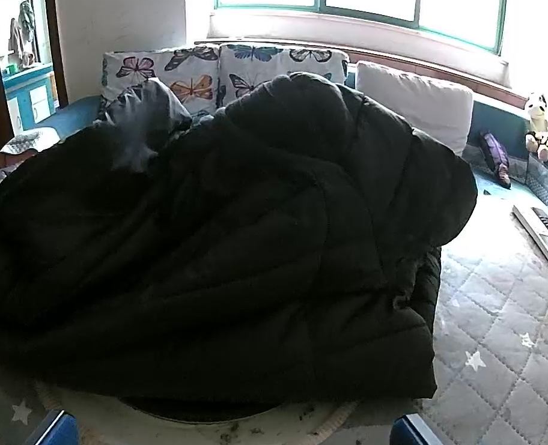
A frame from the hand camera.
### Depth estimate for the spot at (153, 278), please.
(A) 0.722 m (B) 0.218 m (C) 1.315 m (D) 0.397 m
(B)

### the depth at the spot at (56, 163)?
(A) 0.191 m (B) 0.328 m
(A)

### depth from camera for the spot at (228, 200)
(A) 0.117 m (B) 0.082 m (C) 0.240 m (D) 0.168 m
(C)

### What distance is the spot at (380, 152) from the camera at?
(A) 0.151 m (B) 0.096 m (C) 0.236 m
(C)

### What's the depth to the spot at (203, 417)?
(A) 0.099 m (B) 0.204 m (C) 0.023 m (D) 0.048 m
(B)

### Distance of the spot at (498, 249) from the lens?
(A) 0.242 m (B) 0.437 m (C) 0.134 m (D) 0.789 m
(B)

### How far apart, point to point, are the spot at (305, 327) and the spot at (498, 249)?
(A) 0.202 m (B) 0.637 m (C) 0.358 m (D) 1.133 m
(C)

